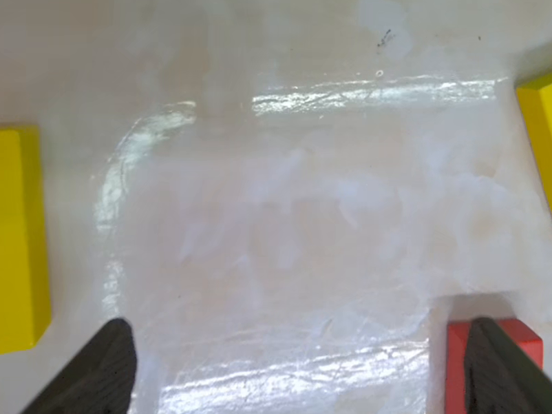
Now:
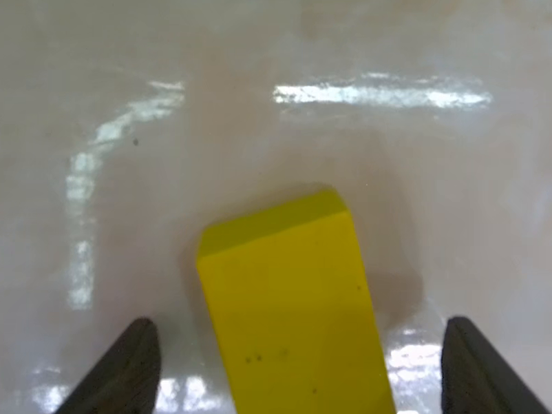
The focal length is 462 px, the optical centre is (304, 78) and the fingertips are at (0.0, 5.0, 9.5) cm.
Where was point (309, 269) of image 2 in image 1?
out of view
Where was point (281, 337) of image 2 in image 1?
out of view
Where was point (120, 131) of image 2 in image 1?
[472, 33]
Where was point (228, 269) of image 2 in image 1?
out of view
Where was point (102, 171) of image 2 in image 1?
[464, 55]
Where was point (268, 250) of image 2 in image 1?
out of view
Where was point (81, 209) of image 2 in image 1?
[455, 76]
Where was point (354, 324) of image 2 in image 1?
out of view
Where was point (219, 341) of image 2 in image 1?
[549, 134]
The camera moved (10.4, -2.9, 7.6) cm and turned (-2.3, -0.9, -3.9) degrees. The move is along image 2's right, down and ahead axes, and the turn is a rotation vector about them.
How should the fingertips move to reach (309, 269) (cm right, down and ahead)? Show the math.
In image 1: out of view, so can't triangulate
Depth by eye ≈ 8.7 cm
Right of the camera ≈ 0.1 cm
Down from the camera ≈ 3.4 cm
From the fingertips = (right, down, depth) - fingertips = (0.1, 3.4, 8.7) - (0.0, 5.0, 9.5) = (0.1, -1.6, -0.8) cm
Would closing now pinch that exact spot? no
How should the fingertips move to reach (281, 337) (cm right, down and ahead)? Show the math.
In image 1: out of view, so can't triangulate
Depth by eye ≈ 8.8 cm
Right of the camera ≈ -0.4 cm
Down from the camera ≈ 4.6 cm
From the fingertips = (right, down, depth) - fingertips = (-0.4, 4.6, 8.8) - (0.0, 5.0, 9.5) = (-0.4, -0.4, -0.7) cm
Would closing now pinch that exact spot? yes
